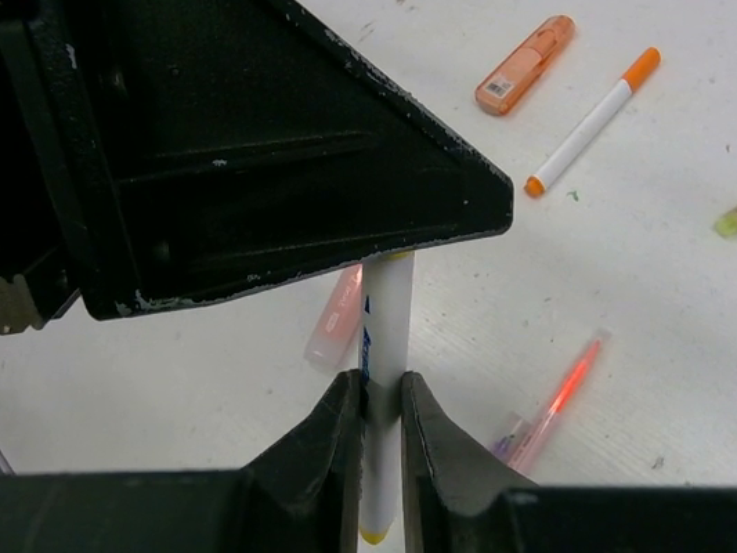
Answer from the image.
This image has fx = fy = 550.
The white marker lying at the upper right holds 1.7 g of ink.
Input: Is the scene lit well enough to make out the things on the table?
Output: Yes, the light is even enough to see them clearly.
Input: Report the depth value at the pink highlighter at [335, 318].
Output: 33.5cm
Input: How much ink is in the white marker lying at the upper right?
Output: 1.7 g
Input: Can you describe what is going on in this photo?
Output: A dark gripper is holding a white marker upright above a scuffed white surface. A large worn black object covers the upper left and hides the top of the marker. Several other pens and markers lie scattered on the surface.
